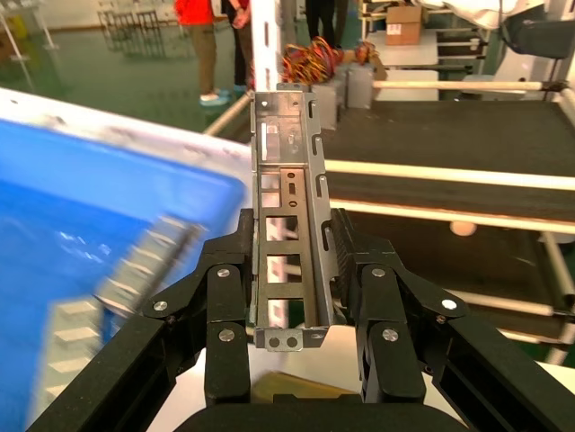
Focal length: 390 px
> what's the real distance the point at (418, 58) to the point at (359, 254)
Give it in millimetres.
2557 millimetres
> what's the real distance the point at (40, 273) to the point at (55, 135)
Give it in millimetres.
144 millimetres
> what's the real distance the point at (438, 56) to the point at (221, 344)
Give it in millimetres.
2959 millimetres
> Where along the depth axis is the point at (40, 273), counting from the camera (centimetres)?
32.0 centimetres
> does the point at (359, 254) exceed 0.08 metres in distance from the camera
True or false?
True
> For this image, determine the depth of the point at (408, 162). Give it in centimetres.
106.2 centimetres
